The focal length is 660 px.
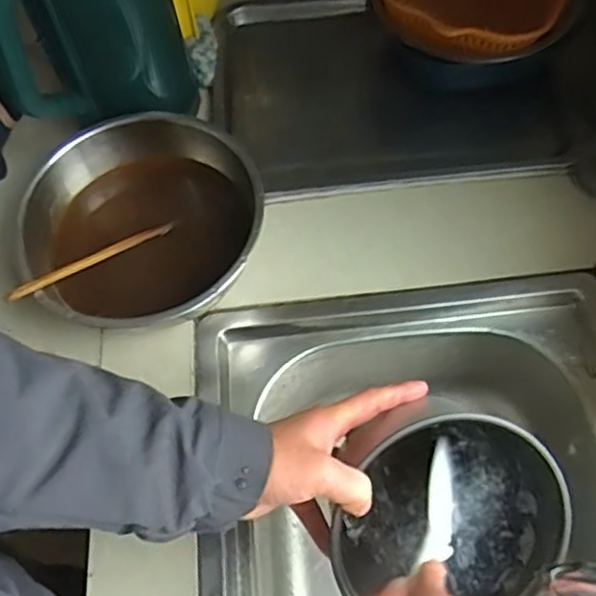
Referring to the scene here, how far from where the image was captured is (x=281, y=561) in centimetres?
68.2

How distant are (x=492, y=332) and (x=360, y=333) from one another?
12.8cm

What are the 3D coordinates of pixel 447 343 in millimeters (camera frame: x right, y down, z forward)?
(147, 44, 645)

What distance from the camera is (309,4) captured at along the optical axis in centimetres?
79.4

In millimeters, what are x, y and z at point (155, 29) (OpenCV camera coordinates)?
(-177, -334, 802)

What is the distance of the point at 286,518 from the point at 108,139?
44.0cm

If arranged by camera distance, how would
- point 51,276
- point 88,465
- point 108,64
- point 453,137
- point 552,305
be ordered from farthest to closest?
point 108,64 → point 453,137 → point 552,305 → point 51,276 → point 88,465

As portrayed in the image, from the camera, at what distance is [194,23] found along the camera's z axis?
732mm

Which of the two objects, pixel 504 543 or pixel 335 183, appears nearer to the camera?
pixel 504 543

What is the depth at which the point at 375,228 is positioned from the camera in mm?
664

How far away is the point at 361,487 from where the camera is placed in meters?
0.420

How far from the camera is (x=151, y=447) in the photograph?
1.245ft

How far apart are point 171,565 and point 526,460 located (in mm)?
293

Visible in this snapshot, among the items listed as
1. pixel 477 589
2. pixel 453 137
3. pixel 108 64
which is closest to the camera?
pixel 477 589

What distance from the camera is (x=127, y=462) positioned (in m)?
0.371

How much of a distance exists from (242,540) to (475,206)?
0.390 m

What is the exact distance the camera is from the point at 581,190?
0.672 metres

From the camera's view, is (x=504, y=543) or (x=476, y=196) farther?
(x=476, y=196)

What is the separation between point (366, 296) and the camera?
0.637m

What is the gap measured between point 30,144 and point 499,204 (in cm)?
50.6

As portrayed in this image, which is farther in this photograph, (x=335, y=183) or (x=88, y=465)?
(x=335, y=183)

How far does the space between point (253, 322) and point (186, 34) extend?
347 millimetres

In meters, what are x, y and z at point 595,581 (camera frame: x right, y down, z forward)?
(0.149, 0.142, 0.335)
